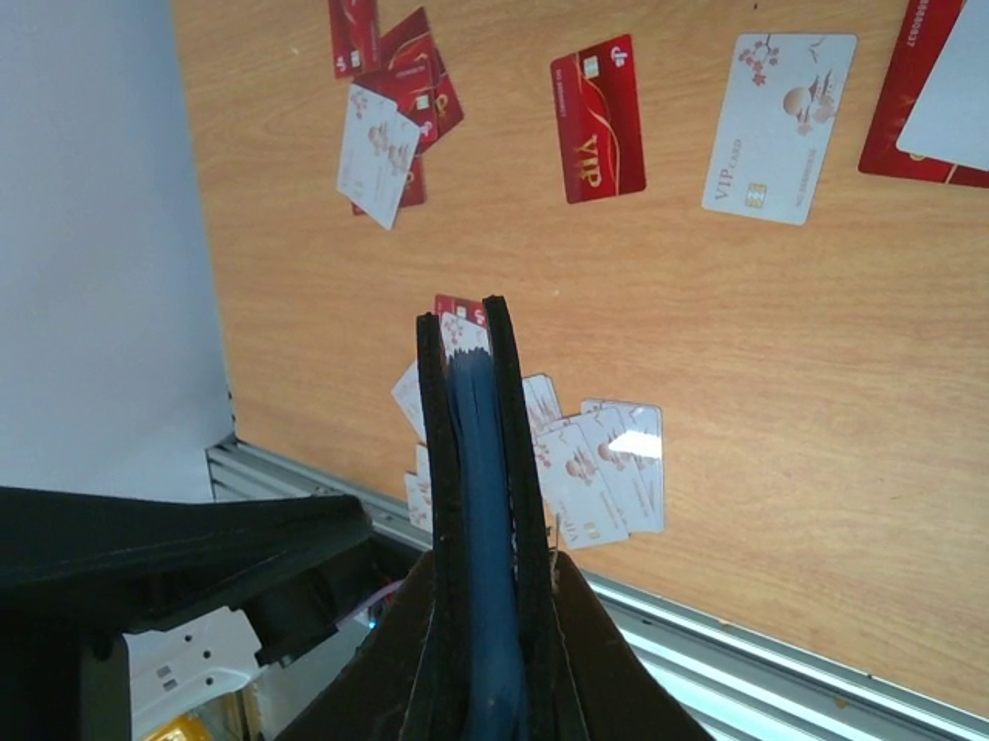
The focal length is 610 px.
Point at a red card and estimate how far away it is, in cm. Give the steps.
Location: (595, 93)
Opposite edges: (590, 48), (608, 197)
Size in the image = sqrt((608 - 590)^2 + (197 - 48)^2) = 150 px
Physical size ≈ 8.4 cm
Depth = focal length * physical size / size in the image = 610 * 8.4 / 150 = 34.2 cm
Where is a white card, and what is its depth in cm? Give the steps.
Location: (788, 77)
Opposite edges: (722, 110), (830, 133)
Size in the image = sqrt((830 - 722)^2 + (133 - 110)^2) = 110 px
Physical size ≈ 5.3 cm
Depth = focal length * physical size / size in the image = 610 * 5.3 / 110 = 29.4 cm
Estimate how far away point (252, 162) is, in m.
0.578
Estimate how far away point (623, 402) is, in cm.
38.8
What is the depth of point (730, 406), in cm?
34.6
